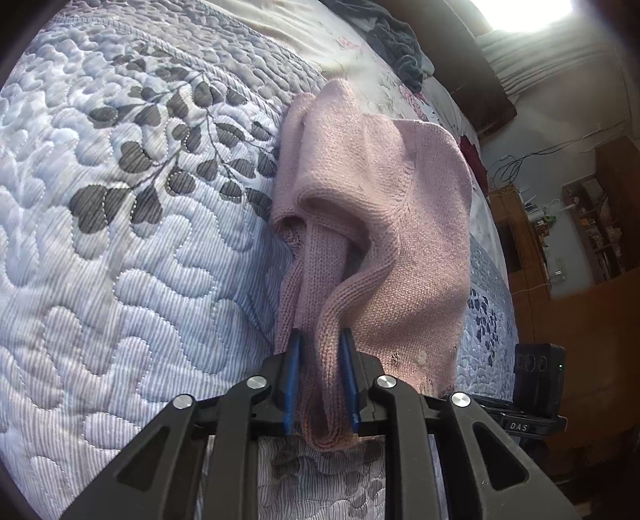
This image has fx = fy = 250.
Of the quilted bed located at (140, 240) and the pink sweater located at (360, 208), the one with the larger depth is the pink sweater.
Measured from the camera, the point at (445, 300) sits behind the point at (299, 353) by 7 cm.
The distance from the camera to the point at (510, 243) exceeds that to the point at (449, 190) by 144 cm.
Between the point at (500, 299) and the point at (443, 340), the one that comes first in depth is the point at (443, 340).
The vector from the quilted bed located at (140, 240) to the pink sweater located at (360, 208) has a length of 11 cm.
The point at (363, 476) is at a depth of 14 cm.
